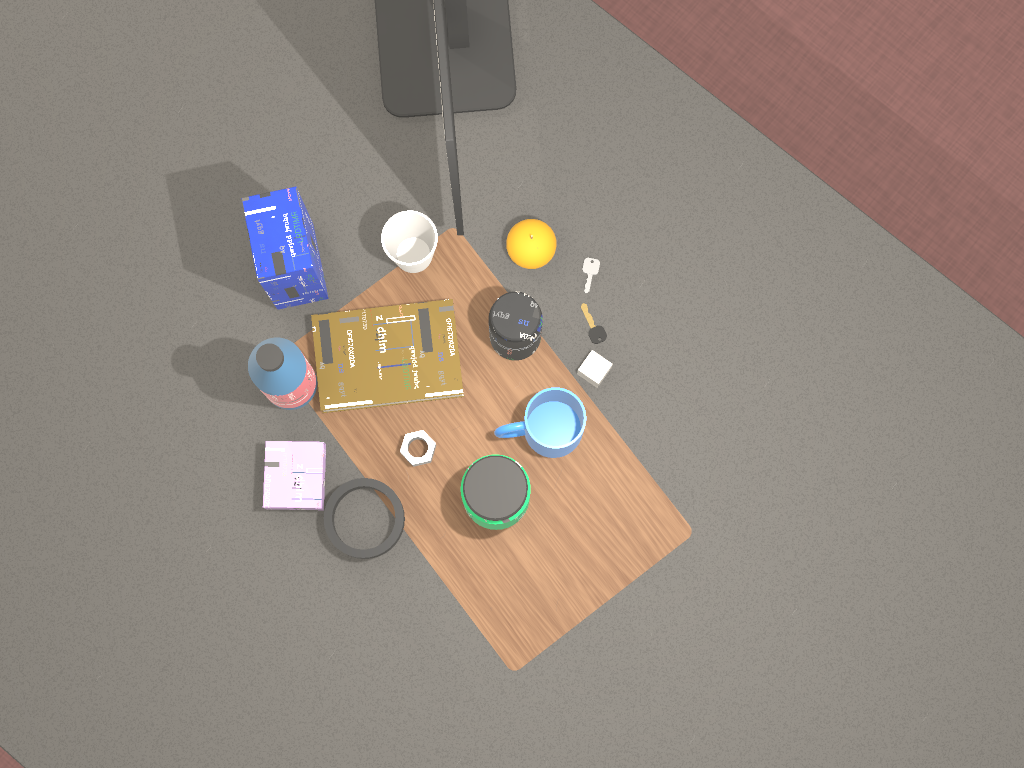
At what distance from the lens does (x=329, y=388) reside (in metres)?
2.010

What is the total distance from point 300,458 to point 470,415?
0.213 m

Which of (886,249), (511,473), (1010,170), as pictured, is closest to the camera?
(511,473)

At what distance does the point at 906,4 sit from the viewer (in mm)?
3020

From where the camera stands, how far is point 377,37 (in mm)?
2099

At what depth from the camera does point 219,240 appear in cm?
206.3

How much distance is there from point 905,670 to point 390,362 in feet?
2.366

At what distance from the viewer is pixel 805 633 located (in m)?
1.983

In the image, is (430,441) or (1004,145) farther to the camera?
(1004,145)

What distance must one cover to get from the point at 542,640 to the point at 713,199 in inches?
23.14

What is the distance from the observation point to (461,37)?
205.9cm

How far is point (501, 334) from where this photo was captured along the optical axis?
191.9cm

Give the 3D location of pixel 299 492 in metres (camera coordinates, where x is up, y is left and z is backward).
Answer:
(-0.130, 0.255, -1.983)

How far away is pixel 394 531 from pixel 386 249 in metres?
0.338

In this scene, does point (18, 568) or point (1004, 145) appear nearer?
point (18, 568)

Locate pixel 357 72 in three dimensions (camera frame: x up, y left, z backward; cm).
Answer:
(39.6, 19.6, -210.0)

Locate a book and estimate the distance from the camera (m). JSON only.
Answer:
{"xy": [387, 356], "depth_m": 2.016}

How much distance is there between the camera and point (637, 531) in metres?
2.003
